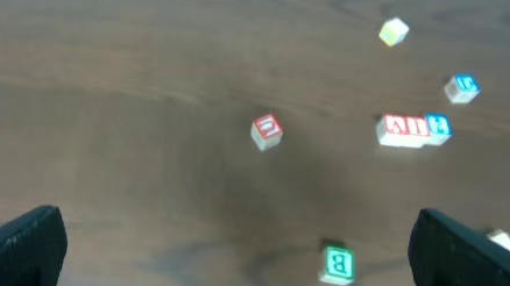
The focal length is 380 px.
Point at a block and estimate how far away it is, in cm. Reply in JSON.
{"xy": [267, 133], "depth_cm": 48.7}
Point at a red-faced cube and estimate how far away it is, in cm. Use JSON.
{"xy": [401, 129], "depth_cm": 50.7}
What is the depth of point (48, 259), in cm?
8.9
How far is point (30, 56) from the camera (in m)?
0.567
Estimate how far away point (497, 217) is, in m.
0.475
